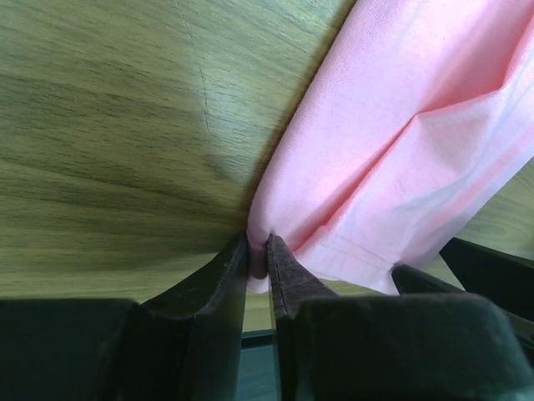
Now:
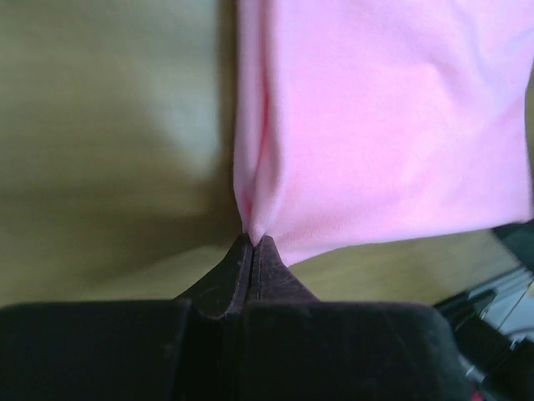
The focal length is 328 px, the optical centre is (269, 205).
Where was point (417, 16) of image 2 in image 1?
out of view
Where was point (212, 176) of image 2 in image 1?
moved
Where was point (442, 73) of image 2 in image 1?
out of view
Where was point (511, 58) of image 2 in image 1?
out of view
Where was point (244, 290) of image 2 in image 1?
on the gripper
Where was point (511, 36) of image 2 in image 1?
out of view
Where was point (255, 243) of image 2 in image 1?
on the gripper
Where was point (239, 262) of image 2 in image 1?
on the gripper
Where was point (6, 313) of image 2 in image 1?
on the gripper
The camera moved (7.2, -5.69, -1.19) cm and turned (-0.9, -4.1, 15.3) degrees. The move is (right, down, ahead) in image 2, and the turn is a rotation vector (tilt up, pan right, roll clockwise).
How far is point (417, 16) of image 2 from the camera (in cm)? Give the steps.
In image 1: out of view, so can't triangulate
Estimated depth ≈ 13.9 cm
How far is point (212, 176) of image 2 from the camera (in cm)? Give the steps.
In image 1: it moved, so can't triangulate
Estimated depth ≈ 13.6 cm
